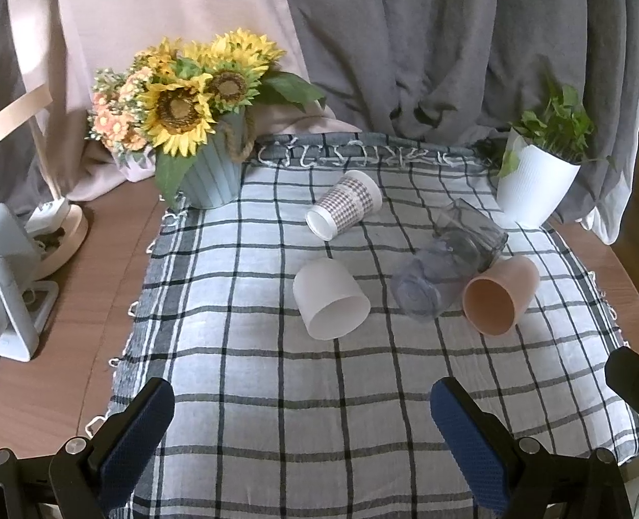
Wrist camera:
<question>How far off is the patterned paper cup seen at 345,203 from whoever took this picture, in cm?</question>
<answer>41.4 cm</answer>
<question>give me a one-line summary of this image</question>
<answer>Several cups lie on their sides on a checked cloth, with flowers and a potted plant behind them and gripper fingers in the foreground.</answer>
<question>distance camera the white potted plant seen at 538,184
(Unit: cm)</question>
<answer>42.0 cm</answer>
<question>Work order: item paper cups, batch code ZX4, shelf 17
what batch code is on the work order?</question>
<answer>The batch code is ZX4.</answer>
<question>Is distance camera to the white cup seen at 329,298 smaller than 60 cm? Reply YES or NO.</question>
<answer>YES</answer>
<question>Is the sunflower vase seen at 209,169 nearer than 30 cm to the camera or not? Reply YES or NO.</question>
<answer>NO</answer>
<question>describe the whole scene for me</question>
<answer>A black and white checked cloth with a knotted fringe is spread over a brown wood-look surface, with a few cups and clear containers tipped over on it. Sunflowers in a bluish-grey container stand at the back left and a green plant in a white pot leans at the back right, in front of grey and pale curtains. Dark gripper fingers reach in from the bottom corners.</answer>
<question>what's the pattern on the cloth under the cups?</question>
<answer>It has a dark check of crossing lines on a white background.</answer>
